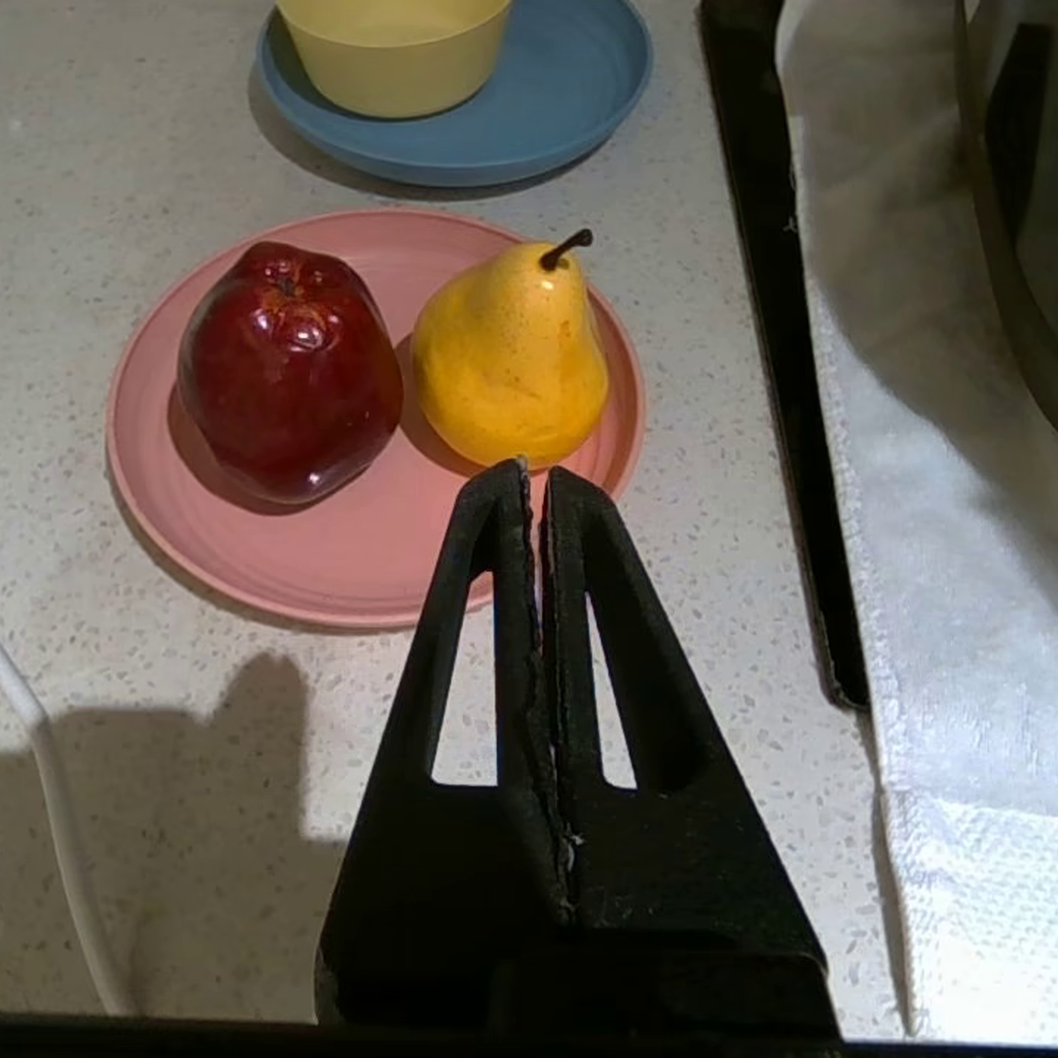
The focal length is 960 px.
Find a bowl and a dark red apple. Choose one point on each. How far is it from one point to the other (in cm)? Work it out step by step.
Bowl: pixel (398, 56), depth ≈ 43.2 cm
Dark red apple: pixel (287, 350), depth ≈ 27.7 cm
Offset in the image plane ≈ 16.7 cm
Depth offset = 43.2 - 27.7 = 15.5 cm
Total distance = sqrt(offset in the image plane^2 + depth offset^2) = sqrt(16.7^2 + 15.5^2) = 22.8 cm
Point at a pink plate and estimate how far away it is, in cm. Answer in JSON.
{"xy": [326, 563], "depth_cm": 32.2}
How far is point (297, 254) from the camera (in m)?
0.291
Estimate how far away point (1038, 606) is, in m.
0.323
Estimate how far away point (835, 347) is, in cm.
38.0
